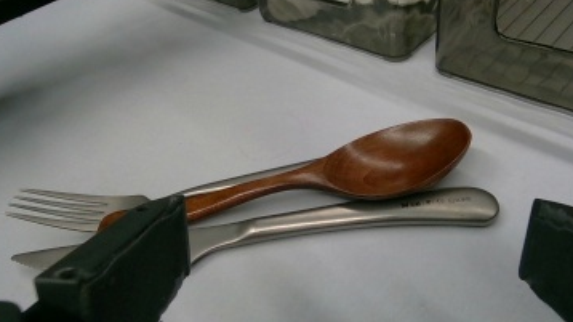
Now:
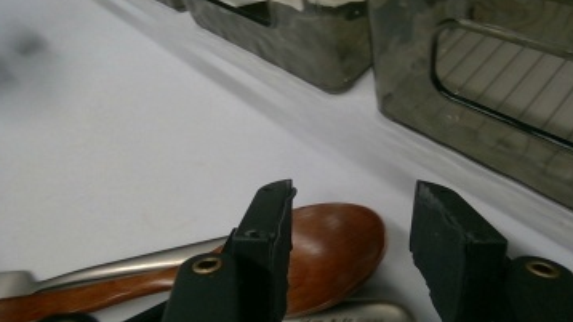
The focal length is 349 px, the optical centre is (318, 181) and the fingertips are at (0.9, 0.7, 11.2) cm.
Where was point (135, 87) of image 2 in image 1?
[213, 64]
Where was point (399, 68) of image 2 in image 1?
[464, 23]
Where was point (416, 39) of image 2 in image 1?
out of view
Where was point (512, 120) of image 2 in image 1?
[566, 51]
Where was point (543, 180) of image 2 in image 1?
out of view
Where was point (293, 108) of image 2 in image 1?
[361, 72]
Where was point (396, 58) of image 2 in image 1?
[462, 15]
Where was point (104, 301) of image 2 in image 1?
[227, 200]
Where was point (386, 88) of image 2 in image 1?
[447, 46]
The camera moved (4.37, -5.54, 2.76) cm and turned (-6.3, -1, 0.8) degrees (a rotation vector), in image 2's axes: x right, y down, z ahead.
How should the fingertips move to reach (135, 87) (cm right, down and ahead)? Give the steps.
In image 1: (213, 64)
Lens distortion: small
With the camera's turn undone = (213, 64) rotated by (6.3, 1, -0.8) degrees = (213, 22)
Parallax in x = 213 - 135 = 78 px
Pixels from centre = 213 - 318 = -105 px
Depth = (focal length × move right - pixels from centre × move ahead) / parallax = (349 × 4.37 - (-105) × 2.76) / 78 = (1525.13 - (-289.8)) / 78 = 1814.93 / 78 = 23.3 cm
Right of the camera = (x - centre x) × depth / focal length = (135 - 318) × 23.3 / 349 = -12.2 cm
Down from the camera = (y - centre y) × depth / focal length = (87 - 181) × 23.3 / 349 = -6.3 cm
Offset = (right, down, depth) - fingertips = (-12.2, -6.3, 23.3) - (0.9, 0.7, 11.2) = (-13.1, -7.0, 12.1) cm
Would closing now pinch that exact spot? no
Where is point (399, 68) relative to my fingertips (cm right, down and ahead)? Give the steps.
In image 1: (464, 23)
Lens distortion: small
With the camera's turn undone = (464, 23) rotated by (6.3, 1, -0.8) degrees = (478, -30)
Parallax in y = -30 - 68 = -98 px
Pixels from centre = -30 - 181 = -211 px
Depth = (focal length × move down - pixels from centre × move ahead) / parallax = (349 × (-5.54) - (-211) × 2.76) / (-98) = (-1933.46 - (-582.36)) / (-98) = -1351.1 / (-98) = 13.8 cm
Right of the camera = (x - centre x) × depth / focal length = (399 - 318) × 13.8 / 349 = 3.2 cm
Down from the camera = (y - centre y) × depth / focal length = (68 - 181) × 13.8 / 349 = -4.5 cm
Offset = (right, down, depth) - fingertips = (3.2, -4.5, 13.8) - (0.9, 0.7, 11.2) = (2.3, -5.2, 2.6) cm
Would closing now pinch that exact spot? no
